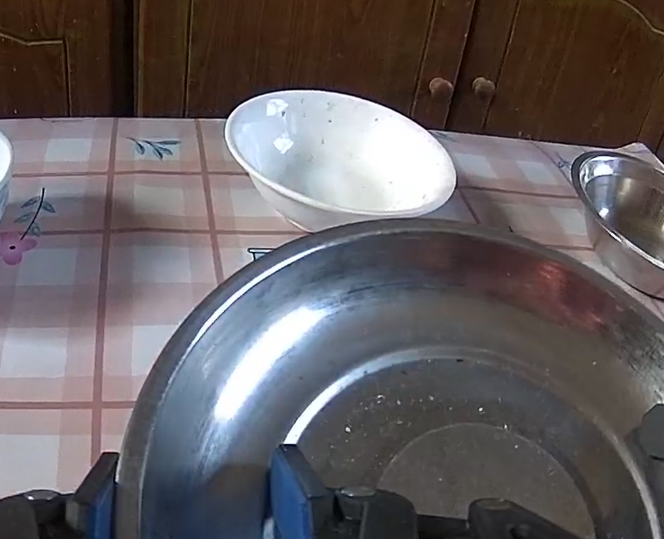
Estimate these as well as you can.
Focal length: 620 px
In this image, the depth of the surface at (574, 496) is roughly 7.3 inches.
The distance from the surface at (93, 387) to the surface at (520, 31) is 25.3 inches.
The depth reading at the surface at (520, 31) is 27.3 inches.
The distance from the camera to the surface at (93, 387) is 11.0 inches.
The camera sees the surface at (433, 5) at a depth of 25.8 inches.
